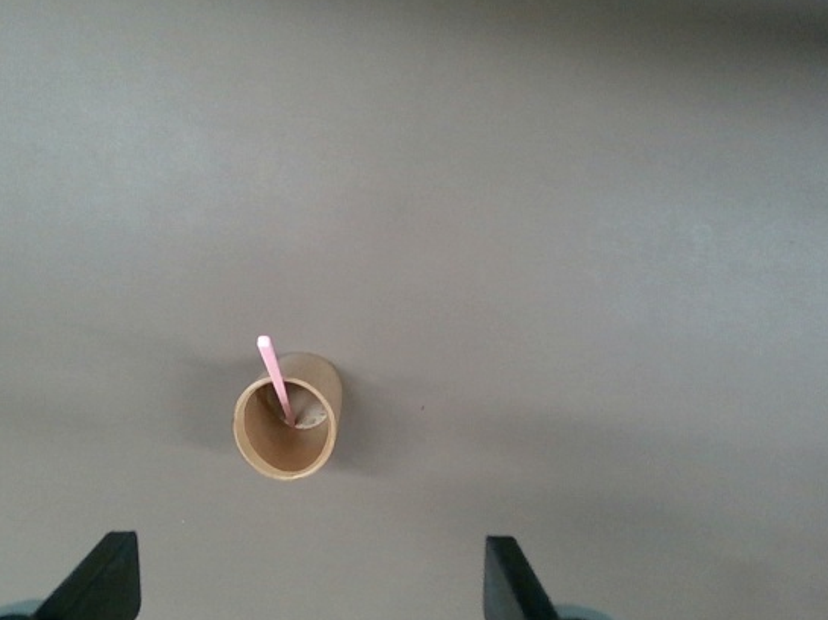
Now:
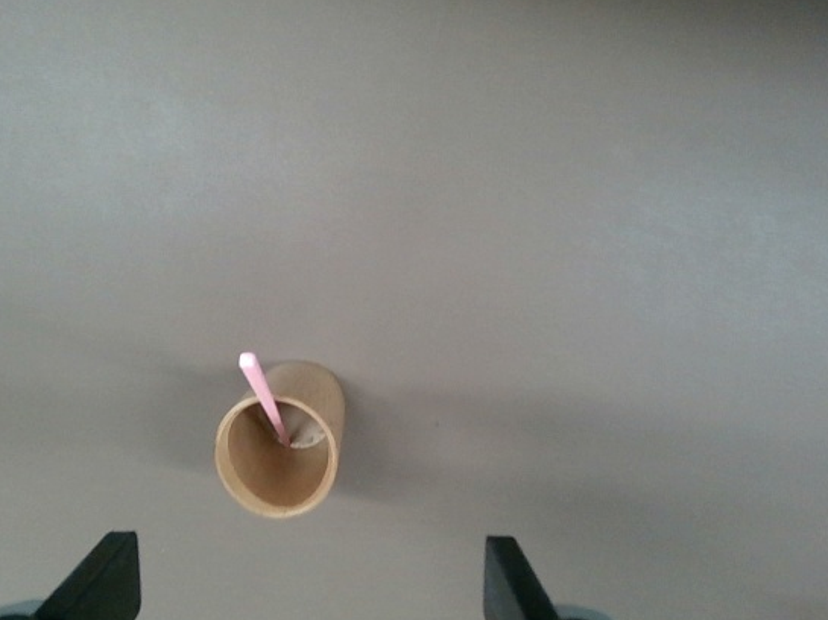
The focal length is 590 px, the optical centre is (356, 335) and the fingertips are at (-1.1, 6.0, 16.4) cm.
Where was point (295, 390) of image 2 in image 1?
[299, 374]
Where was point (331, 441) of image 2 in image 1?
[331, 416]
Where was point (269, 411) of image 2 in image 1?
[279, 390]
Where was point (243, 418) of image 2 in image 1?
[256, 399]
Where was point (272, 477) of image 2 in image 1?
[280, 449]
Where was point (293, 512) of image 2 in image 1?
[298, 476]
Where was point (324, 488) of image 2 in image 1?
[324, 455]
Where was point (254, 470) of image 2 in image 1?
[264, 442]
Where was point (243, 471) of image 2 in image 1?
[256, 442]
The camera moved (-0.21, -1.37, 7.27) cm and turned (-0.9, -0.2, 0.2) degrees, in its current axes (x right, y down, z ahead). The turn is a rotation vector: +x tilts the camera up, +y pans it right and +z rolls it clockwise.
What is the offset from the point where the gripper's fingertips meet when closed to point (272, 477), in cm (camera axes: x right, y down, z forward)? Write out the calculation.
In image 1: (280, 449)
Lens distortion: small
Corrected for the turn = (280, 449) rotated by (0.9, 0.2, -0.2) degrees = (283, 440)
Shift in y = 440 - 477 = -37 px
Pixels from centre = 440 - 335 = 105 px
Depth = (focal length * move down - pixels from centre * move ahead) / shift = (590 * (-1.37) - 105 * 7.27) / (-37) = (-808.3 - 763.35) / (-37) = -1571.65 / (-37) = 42.5 cm
Right of the camera = (x - centre x) * depth / focal length = (272 - 356) * 42.5 / 590 = -6.1 cm
Down from the camera = (y - centre y) * depth / focal length = (477 - 335) * 42.5 / 590 = 10.2 cm
From the fingertips = (right, down, depth) - fingertips = (-6.1, 10.2, 42.5) - (-1.1, 6.0, 16.4) = (-5.0, 4.2, 26.1) cm
Between the fingers? no
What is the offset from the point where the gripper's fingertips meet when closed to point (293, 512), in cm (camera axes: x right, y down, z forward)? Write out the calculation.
In image 1: (298, 476)
Lens distortion: small
Corrected for the turn = (298, 476) rotated by (0.9, 0.2, -0.2) degrees = (301, 466)
Shift in y = 466 - 512 = -46 px
Pixels from centre = 466 - 335 = 131 px
Depth = (focal length * move down - pixels from centre * move ahead) / shift = (590 * (-1.37) - 131 * 7.27) / (-46) = (-808.3 - 952.37) / (-46) = -1760.67 / (-46) = 38.3 cm
Right of the camera = (x - centre x) * depth / focal length = (293 - 356) * 38.3 / 590 = -4.1 cm
Down from the camera = (y - centre y) * depth / focal length = (512 - 335) * 38.3 / 590 = 11.5 cm
From the fingertips = (right, down, depth) - fingertips = (-4.1, 11.5, 38.3) - (-1.1, 6.0, 16.4) = (-3.0, 5.5, 21.9) cm
Between the fingers? no
